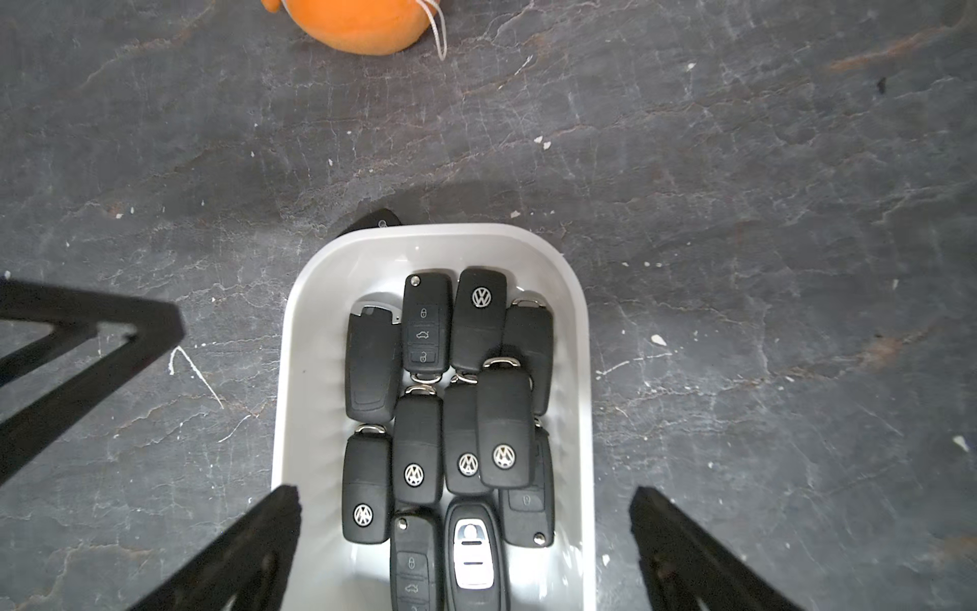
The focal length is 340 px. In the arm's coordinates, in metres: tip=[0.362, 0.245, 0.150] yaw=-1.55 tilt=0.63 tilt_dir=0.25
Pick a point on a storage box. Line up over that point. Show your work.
Storage box: pixel (312, 424)
Where the gripper would land: (502, 428)
Error right in the picture: about -0.116 m
Error up in the picture: about -0.001 m
Picture right, in the arm's axes = (cos(yaw), sin(yaw)) = (cos(-1.55), sin(-1.55)) = (0.021, -1.000)
Picture up, in the arm's axes = (-sin(yaw), cos(yaw)) = (1.000, 0.021)
Move = error right * picture right + error up * picture up = -0.116 * (0.021, -1.000) + (-0.001) * (1.000, 0.021) = (-0.003, 0.116) m
New position = tip + move = (0.362, 0.245) + (-0.003, 0.116) = (0.359, 0.361) m
Length of the move = sqrt((-0.003)^2 + 0.116^2) = 0.116 m
Lined up before the move (within 0.02 m)? 0.116 >= 0.02, so no
